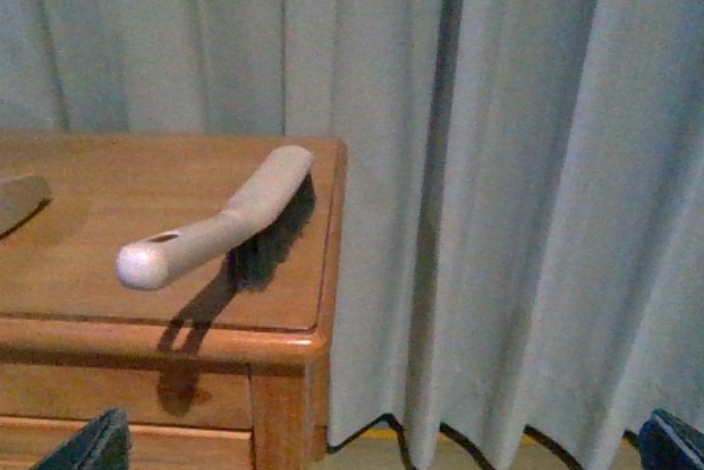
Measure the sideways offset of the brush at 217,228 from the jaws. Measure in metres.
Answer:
0.074 m left.
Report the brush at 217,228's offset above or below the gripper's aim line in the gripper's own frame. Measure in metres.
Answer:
0.082 m down.
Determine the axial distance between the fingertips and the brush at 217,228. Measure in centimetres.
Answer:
About 25.8 cm.
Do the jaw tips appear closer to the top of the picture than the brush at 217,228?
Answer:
No.
